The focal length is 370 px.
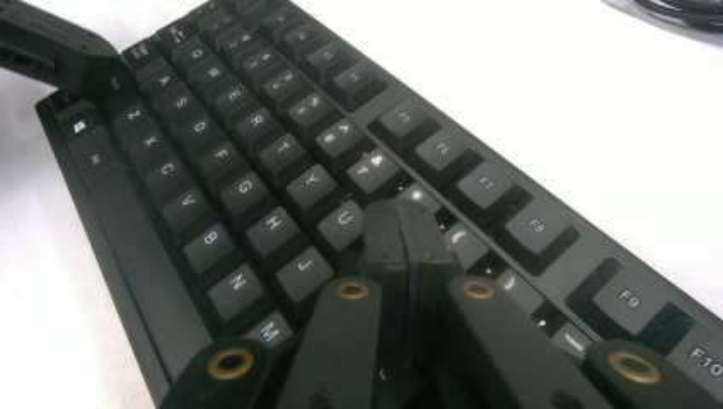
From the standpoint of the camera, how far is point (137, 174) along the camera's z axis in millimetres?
144

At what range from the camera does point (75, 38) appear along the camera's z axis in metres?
0.154

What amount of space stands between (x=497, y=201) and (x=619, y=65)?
0.108 m

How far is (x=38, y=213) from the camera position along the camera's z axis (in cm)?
16.0

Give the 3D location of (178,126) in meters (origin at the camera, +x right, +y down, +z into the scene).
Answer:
(-0.074, -0.031, 0.149)

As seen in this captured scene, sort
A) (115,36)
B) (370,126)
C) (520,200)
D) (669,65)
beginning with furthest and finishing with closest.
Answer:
(115,36), (669,65), (370,126), (520,200)

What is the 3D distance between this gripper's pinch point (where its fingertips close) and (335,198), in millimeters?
21

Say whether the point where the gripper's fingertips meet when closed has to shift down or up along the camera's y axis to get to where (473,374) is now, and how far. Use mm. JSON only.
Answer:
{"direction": "down", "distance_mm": 19}

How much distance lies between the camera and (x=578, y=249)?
0.104 m

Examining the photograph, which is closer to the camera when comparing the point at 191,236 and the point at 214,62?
the point at 191,236

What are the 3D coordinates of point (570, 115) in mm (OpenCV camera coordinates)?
(86, -37, 152)

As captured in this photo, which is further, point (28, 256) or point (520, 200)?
point (28, 256)

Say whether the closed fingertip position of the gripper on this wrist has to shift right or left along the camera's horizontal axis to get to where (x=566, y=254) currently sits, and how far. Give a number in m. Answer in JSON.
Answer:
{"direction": "right", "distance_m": 0.049}

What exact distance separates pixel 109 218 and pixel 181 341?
0.057 m

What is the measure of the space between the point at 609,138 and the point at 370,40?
0.119 metres

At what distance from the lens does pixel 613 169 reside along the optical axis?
0.137 m

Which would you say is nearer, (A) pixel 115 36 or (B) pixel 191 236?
(B) pixel 191 236

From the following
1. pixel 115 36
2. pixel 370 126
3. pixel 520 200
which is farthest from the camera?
pixel 115 36

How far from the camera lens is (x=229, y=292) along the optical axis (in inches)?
4.33

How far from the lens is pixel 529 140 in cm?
14.8

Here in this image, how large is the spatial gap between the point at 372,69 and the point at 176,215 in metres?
0.092

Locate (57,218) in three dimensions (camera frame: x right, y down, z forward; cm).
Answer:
(-13.0, 0.6, 15.8)

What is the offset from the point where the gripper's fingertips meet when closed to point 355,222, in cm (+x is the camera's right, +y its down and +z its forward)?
(-1.0, -0.1, 0.2)

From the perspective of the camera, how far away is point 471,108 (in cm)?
16.0

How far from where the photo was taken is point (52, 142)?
161 millimetres

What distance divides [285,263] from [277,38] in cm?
10.8

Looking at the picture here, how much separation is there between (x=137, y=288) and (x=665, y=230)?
0.175m
